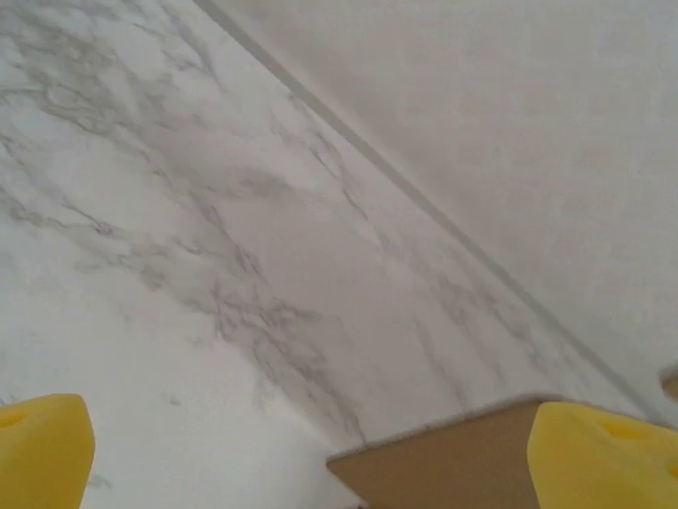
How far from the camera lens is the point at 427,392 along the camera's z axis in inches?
15.10

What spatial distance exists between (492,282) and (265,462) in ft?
0.952

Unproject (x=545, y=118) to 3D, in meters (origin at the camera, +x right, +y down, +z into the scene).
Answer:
(0.165, -0.108, 0.430)

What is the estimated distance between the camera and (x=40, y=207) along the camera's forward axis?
0.278 metres

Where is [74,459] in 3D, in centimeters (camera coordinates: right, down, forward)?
(-4.5, 3.5, 8.6)

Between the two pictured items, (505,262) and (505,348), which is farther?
(505,262)

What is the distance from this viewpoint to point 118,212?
0.304 meters

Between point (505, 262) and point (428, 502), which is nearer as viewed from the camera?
point (428, 502)

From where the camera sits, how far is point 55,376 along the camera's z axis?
0.245 metres

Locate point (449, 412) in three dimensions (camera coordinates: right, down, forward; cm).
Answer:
(8.0, 11.6, 38.6)

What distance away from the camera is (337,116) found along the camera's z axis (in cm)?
48.6

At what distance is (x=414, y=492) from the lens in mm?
224

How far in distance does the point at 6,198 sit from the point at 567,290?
0.487 metres

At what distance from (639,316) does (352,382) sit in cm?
32.9

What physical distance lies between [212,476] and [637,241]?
15.84 inches

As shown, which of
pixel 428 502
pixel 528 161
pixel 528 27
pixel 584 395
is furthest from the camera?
pixel 584 395

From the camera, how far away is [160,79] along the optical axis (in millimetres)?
371

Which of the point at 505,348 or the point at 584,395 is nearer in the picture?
the point at 505,348

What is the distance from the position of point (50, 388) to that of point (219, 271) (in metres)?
0.119

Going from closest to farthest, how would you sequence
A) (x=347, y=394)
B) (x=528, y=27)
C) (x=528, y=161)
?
(x=347, y=394), (x=528, y=27), (x=528, y=161)

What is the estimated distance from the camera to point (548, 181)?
465 millimetres

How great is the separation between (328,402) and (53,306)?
0.170 metres

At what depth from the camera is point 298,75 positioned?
47.4 cm
